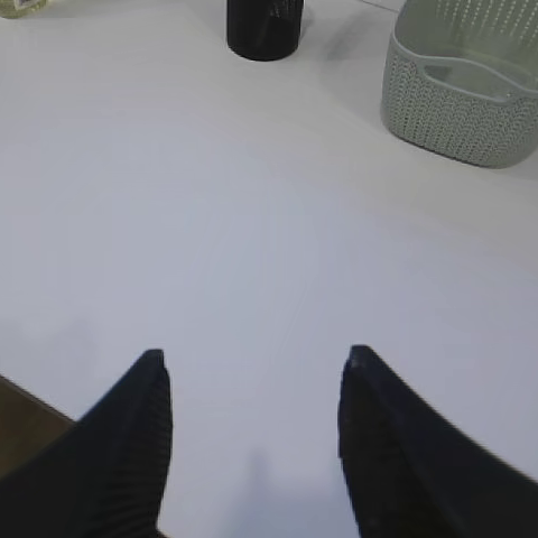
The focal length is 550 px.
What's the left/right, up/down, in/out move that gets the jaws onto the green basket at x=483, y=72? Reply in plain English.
The move is 18.1cm right, 2.1cm up and 33.3cm forward.
